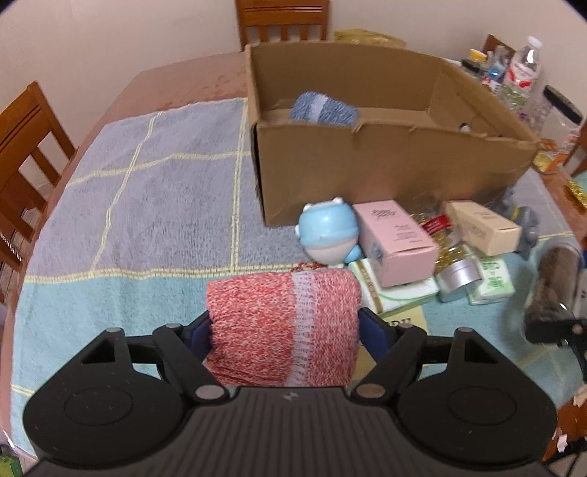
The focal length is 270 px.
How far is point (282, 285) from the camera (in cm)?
13.5
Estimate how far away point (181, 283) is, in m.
0.211
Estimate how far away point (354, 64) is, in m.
0.304
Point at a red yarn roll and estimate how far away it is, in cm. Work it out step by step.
Pixel: (283, 327)
Endpoints: (210, 327), (358, 327)
Size in pixels = 358 - 210 = 148 px
Physical size ≈ 7.4 cm
Depth = focal length * physical size / size in pixels = 270 * 7.4 / 148 = 13.5 cm
